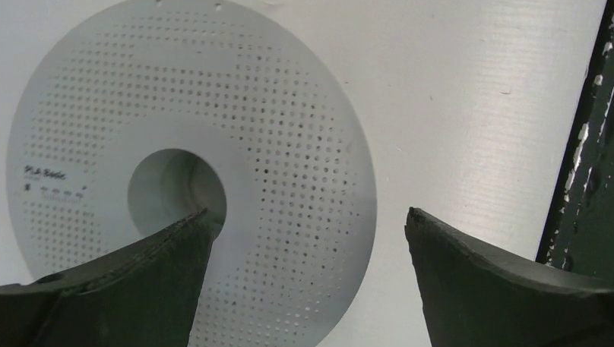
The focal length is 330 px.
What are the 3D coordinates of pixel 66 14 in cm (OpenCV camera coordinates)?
(-17.3, -11.5, 23.7)

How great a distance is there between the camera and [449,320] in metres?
0.10

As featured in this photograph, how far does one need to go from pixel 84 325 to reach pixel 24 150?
158 millimetres

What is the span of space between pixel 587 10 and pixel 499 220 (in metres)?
0.13

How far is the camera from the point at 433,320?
4.52 inches

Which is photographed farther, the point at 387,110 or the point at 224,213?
the point at 387,110

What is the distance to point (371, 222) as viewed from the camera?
0.484ft

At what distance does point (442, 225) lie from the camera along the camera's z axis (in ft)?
0.38

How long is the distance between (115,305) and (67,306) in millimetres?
15

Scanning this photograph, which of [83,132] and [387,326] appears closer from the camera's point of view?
[83,132]

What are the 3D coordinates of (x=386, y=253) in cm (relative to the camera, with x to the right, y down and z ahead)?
(5.3, 5.3, 21.5)

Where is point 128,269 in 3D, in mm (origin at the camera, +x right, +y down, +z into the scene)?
(-45, 24, 82)

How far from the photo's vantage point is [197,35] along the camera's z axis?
0.15m

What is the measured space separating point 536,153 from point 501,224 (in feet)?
0.16

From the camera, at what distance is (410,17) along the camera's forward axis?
197 millimetres

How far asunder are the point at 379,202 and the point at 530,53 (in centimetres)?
12.5

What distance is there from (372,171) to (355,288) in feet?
0.18

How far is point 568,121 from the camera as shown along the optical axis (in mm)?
188

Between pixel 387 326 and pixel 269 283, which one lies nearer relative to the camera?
pixel 269 283

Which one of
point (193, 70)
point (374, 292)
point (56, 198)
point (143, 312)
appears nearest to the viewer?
point (143, 312)

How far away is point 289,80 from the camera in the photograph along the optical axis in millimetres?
147

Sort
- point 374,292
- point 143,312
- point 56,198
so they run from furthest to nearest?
1. point 374,292
2. point 56,198
3. point 143,312

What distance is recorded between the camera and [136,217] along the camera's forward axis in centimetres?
17.2
